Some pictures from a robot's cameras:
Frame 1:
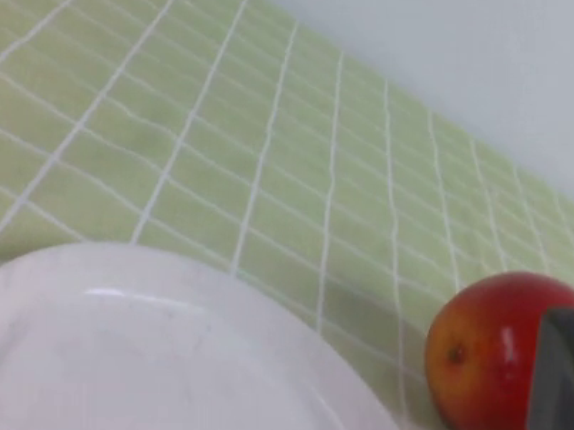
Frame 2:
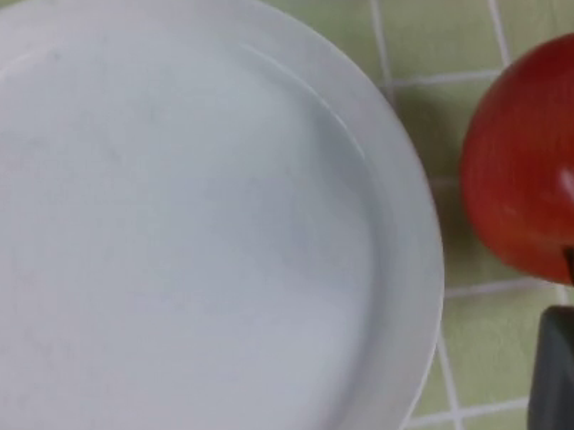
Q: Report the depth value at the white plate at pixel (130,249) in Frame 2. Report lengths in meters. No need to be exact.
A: 0.28 metres
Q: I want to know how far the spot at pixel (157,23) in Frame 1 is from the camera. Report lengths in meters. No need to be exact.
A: 0.57 metres
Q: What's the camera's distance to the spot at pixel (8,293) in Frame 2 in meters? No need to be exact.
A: 0.27 metres
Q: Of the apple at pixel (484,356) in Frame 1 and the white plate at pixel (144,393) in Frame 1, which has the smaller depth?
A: the white plate
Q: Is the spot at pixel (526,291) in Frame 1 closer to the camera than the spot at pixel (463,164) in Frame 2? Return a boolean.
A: false
